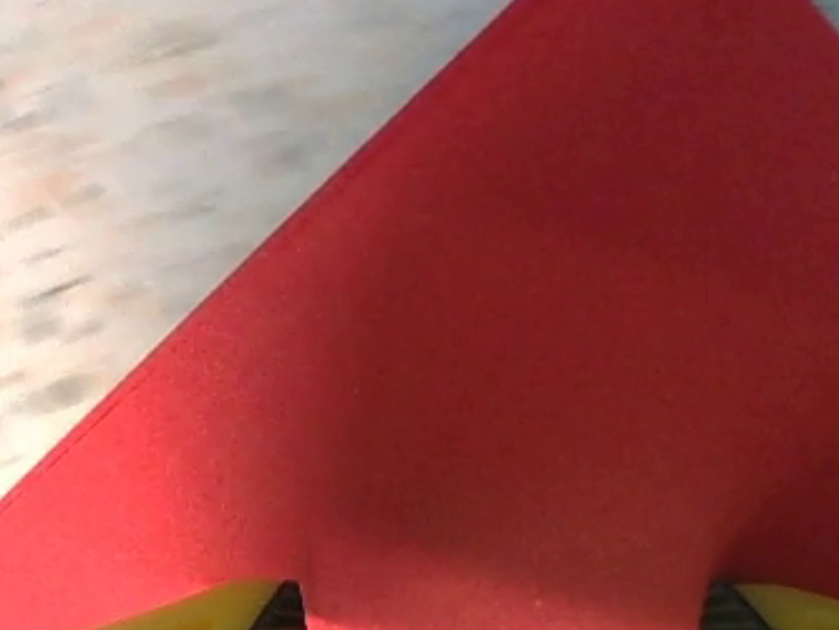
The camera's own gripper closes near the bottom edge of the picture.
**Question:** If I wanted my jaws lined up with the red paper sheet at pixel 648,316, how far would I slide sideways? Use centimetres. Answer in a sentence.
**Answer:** The TCP must translate sideways to align with the red paper sheet at pixel 648,316, by 1.2cm right.

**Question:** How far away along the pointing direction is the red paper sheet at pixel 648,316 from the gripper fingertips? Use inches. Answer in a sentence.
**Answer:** The axial distance from the jaws to the red paper sheet at pixel 648,316 is 0.2in.

